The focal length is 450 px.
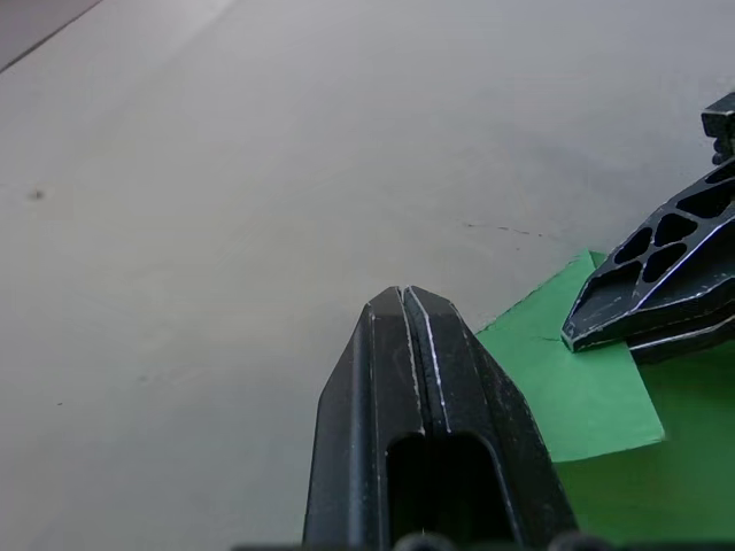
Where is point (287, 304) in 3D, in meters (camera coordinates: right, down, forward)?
(-0.021, 0.008, 0.118)

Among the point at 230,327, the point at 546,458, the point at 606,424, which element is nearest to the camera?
the point at 546,458

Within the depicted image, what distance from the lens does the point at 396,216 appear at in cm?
13.6

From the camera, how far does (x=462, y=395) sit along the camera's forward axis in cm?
6.2

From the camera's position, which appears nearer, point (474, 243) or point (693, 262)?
point (693, 262)

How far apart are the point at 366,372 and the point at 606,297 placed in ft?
0.22

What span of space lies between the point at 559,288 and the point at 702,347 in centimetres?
3.3

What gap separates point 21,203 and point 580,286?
169 mm

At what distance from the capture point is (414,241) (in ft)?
0.43

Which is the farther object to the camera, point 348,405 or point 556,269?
point 556,269

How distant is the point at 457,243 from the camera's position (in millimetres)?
130

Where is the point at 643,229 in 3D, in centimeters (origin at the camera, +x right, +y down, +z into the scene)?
(6.8, -1.1, 11.1)

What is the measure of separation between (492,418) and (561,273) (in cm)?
7.4

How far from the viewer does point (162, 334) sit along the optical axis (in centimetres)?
11.4

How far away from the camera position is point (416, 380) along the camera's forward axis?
6.5 cm

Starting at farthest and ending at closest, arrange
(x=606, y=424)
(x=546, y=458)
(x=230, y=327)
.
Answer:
(x=230, y=327) → (x=606, y=424) → (x=546, y=458)

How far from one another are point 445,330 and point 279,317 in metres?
0.06

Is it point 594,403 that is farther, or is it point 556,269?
point 556,269

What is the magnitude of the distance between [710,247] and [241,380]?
0.11 m

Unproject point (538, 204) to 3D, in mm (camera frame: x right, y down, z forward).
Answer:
(53, -21, 139)

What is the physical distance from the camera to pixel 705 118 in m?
0.12

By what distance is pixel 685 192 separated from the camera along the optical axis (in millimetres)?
108

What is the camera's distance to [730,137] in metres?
0.11
